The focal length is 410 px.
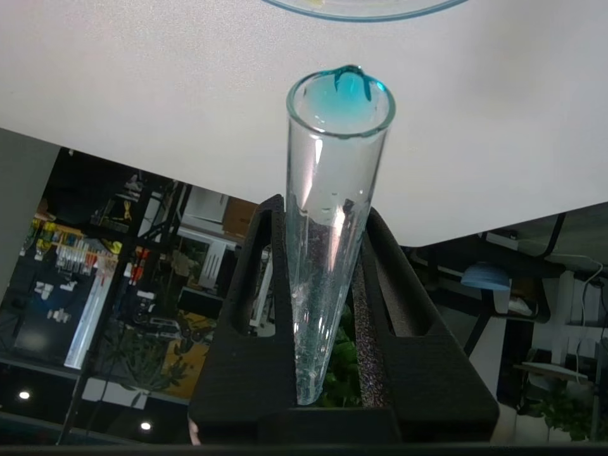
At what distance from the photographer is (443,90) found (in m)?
0.19

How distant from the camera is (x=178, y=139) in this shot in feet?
1.09

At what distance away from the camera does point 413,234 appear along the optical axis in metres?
0.43

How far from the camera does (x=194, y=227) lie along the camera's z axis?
9.133 feet

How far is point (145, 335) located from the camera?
299.5 cm

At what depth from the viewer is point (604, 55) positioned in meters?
0.15

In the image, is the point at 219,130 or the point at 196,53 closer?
the point at 196,53

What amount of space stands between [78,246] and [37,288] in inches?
51.73

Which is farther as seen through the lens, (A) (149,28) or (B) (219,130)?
(B) (219,130)

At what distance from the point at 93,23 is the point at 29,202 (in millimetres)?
723

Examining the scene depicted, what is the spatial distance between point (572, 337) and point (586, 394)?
0.34 m

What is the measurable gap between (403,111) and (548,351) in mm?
3161

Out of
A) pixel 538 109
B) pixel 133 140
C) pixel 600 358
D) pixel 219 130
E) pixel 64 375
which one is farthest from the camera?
pixel 64 375

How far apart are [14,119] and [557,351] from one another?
3230 mm

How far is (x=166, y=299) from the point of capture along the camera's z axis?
9.312 ft

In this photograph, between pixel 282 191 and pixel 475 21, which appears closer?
pixel 475 21

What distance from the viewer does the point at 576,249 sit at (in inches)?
98.21

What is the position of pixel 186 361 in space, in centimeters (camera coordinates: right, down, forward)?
(-89.6, 101.8, 306.2)

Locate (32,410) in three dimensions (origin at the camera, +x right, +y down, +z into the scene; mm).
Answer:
(-2046, 1378, 2953)

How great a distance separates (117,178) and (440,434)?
189.0 centimetres

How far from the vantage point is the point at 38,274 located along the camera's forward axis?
3124 mm

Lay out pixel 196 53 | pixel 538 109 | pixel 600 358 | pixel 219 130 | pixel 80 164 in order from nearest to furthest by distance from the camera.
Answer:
pixel 538 109
pixel 196 53
pixel 219 130
pixel 80 164
pixel 600 358

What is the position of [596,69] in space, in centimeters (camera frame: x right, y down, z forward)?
(10.8, -5.9, 15.6)
